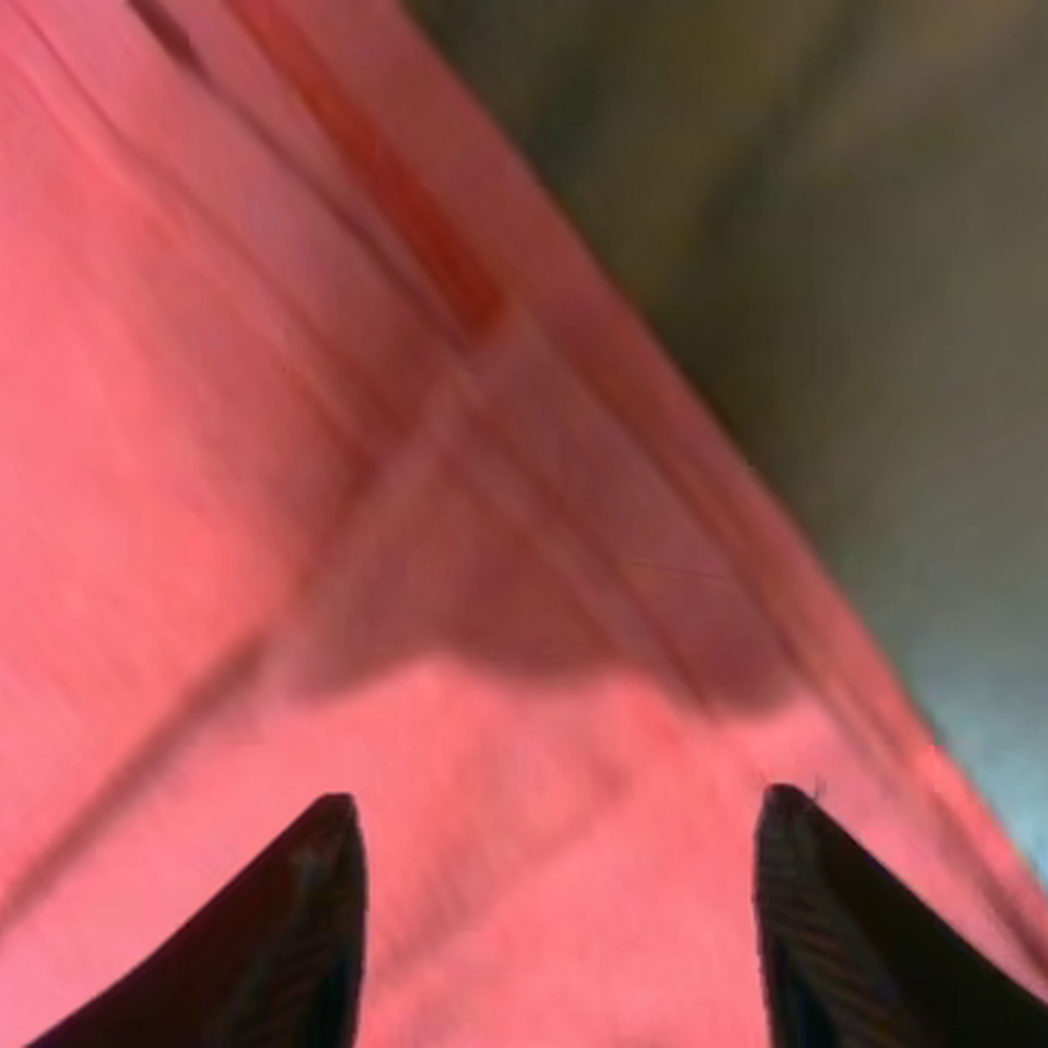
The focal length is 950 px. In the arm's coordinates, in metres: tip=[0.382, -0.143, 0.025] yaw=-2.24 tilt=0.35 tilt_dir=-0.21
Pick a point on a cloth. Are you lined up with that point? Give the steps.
Cloth: at (196, 496)
Going straight down, the gripper lands at: (593, 748)
Offset right in the image ≈ -0.056 m
Offset up in the image ≈ 0.034 m
Image right, in the arm's axes = (cos(yaw), sin(yaw)) = (cos(-2.24), sin(-2.24)) = (-0.620, -0.784)
Image up, in the arm's axes = (-sin(yaw), cos(yaw)) = (0.784, -0.620)
Move = offset right × image right + offset up × image up = -0.056 × (-0.620, -0.784) + 0.034 × (0.784, -0.620) = (0.061, 0.023) m
New position = tip + move = (0.382, -0.143) + (0.061, 0.023) = (0.443, -0.120) m
Length of the move = √(0.061² + 0.023²) = 0.065 m
Lined up (within 0.02 m)? 0.065 ≥ 0.02, so no
